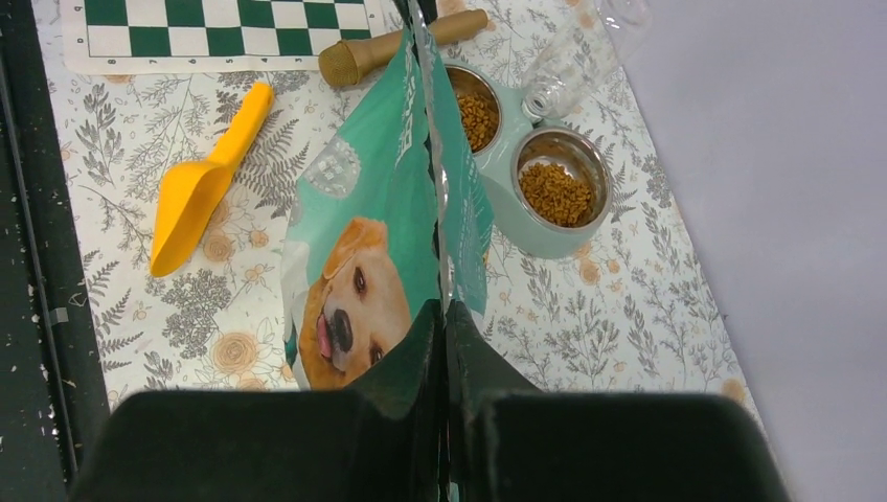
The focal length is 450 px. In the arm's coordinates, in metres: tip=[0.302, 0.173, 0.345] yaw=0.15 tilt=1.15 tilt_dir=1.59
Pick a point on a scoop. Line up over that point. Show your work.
Scoop: at (195, 183)
Spot straight below the gripper: (353, 353)
Error right in the image ≈ -0.154 m
Error up in the image ≈ 0.145 m
Image right, in the arm's axes = (cos(yaw), sin(yaw)) = (cos(0.15), sin(0.15)) = (0.989, 0.149)
Image up, in the arm's axes = (-sin(yaw), cos(yaw)) = (-0.149, 0.989)
Move = error right × image right + error up × image up = -0.154 × (0.989, 0.149) + 0.145 × (-0.149, 0.989) = (-0.174, 0.120) m
New position = tip + move = (0.302, 0.173) + (-0.174, 0.120) = (0.128, 0.293) m
Distance to move = √((-0.174)² + 0.120²) = 0.211 m
Lined up to begin with (within 0.02 m)? 0.211 ≥ 0.02, so no
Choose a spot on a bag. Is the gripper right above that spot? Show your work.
Bag: at (377, 214)
Spot straight below the gripper: (353, 353)
Error right in the image ≈ -0.016 m (measured parallel to the ground, though from here the point appears right of the landing spot)
Error up in the image ≈ 0.052 m
Image right, in the arm's axes = (cos(yaw), sin(yaw)) = (cos(0.15), sin(0.15)) = (0.989, 0.149)
Image up, in the arm's axes = (-sin(yaw), cos(yaw)) = (-0.149, 0.989)
Move = error right × image right + error up × image up = -0.016 × (0.989, 0.149) + 0.052 × (-0.149, 0.989) = (-0.024, 0.049) m
New position = tip + move = (0.302, 0.173) + (-0.024, 0.049) = (0.278, 0.222) m
Distance to move = √((-0.024)² + 0.049²) = 0.055 m
Lined up (within 0.02 m)? 0.055 ≥ 0.02, so no
